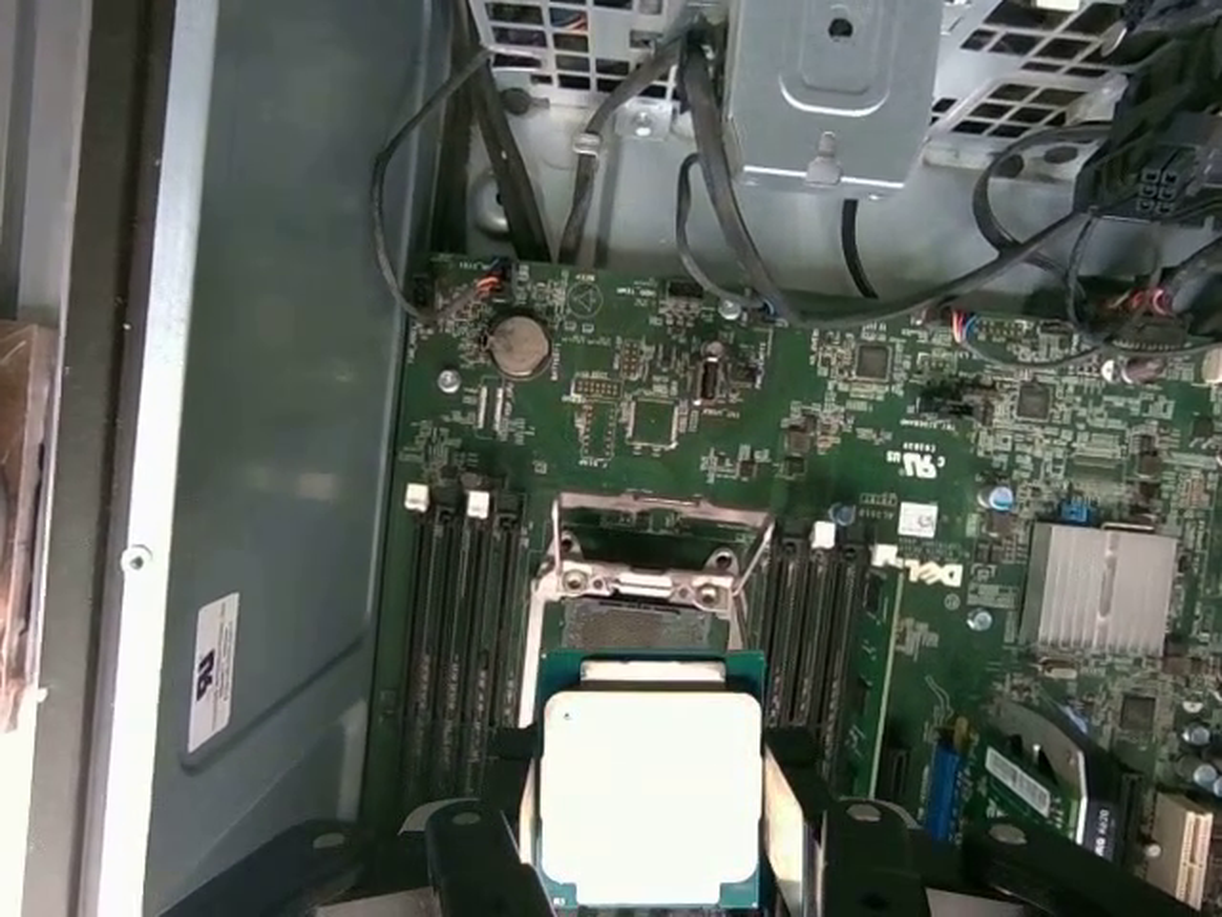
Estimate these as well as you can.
In the comparison between the cpu located at x=650, y=793 and the round coin battery located at x=522, y=344, the closer to the camera is the cpu.
The ribbed silver heat sink located at x=1098, y=585 is roughly 0.05 meters across.
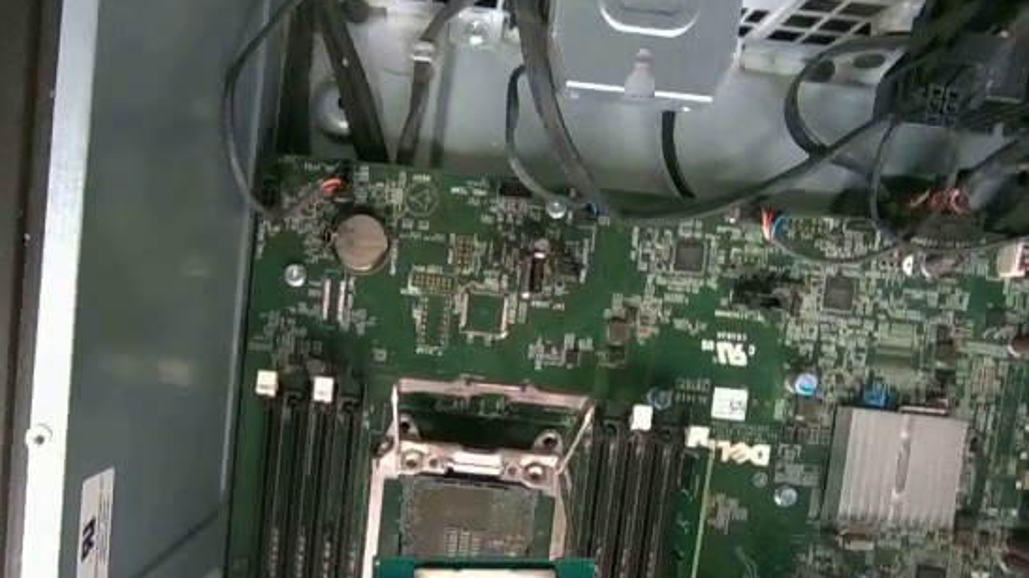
The silver heatsink located at x=900, y=467 is roughly 0.05 meters across.
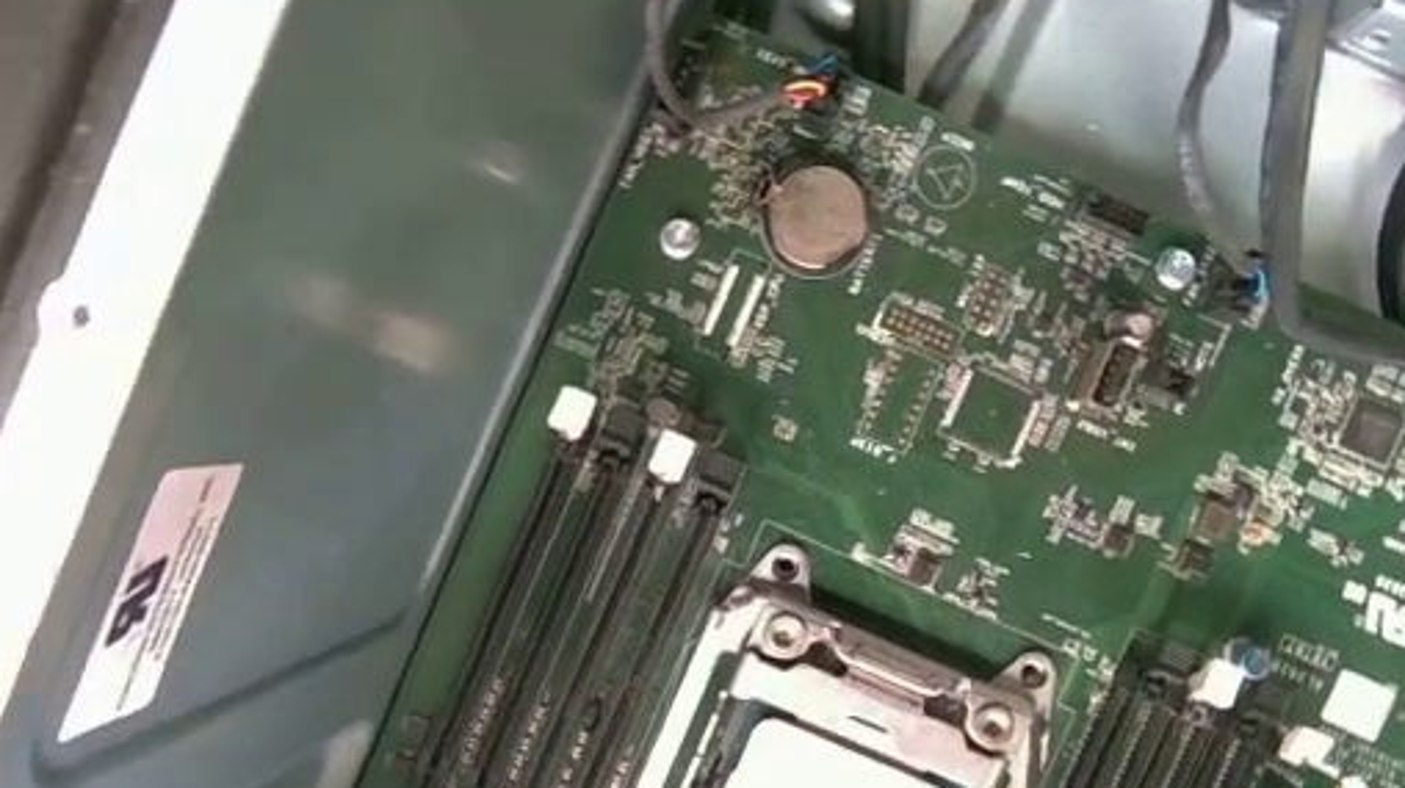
The coin battery located at x=811, y=217 is roughly 0.02 meters across.
